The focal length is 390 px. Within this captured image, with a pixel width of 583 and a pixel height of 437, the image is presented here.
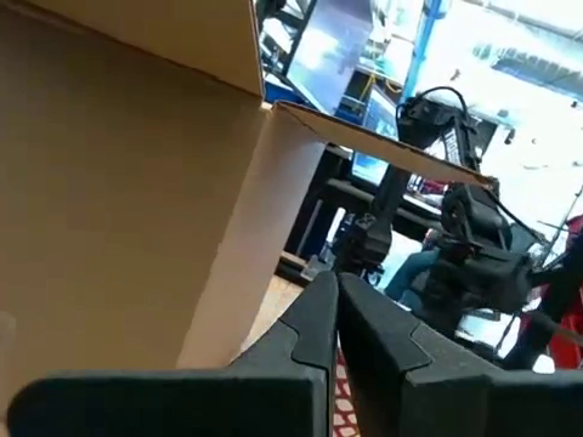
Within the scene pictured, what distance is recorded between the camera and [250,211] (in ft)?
0.80

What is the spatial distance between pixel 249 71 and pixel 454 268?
1.380 ft

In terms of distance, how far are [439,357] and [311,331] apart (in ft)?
0.07

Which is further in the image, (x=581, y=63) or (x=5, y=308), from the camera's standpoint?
(x=581, y=63)

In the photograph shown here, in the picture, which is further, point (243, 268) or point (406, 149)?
point (243, 268)

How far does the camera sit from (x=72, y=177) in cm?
23.8

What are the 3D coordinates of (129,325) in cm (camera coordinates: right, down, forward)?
(-9.8, 6.5, 24.0)

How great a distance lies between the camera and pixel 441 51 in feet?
12.13

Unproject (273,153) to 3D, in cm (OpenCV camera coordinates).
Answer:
(-1.0, -3.9, 23.5)

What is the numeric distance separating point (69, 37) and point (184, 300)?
0.542 feet

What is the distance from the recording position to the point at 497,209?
538 mm

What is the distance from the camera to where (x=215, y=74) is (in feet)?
0.66

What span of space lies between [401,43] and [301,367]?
4.05 m

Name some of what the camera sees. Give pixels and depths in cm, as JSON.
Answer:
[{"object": "open cardboard box", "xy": [81, 182], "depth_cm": 23.6}]

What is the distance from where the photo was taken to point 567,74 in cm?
348.4

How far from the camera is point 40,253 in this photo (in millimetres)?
253

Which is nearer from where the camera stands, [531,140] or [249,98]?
[249,98]

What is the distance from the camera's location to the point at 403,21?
3586mm
